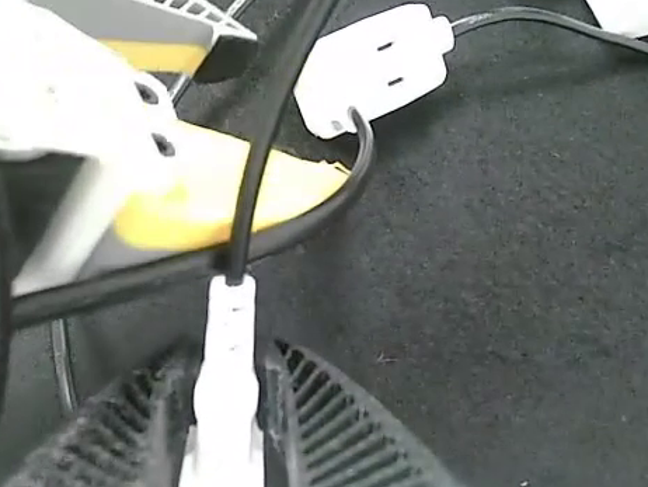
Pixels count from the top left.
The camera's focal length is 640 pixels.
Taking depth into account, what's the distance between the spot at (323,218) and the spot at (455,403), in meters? Around 0.106 m
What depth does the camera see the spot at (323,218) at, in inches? Around 4.8 in
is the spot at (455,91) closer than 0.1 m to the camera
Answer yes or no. No
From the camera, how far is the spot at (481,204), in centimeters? Around 22.7 cm
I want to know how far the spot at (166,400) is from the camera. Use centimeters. Around 10.6 cm
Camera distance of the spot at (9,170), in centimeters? Around 7.6 cm
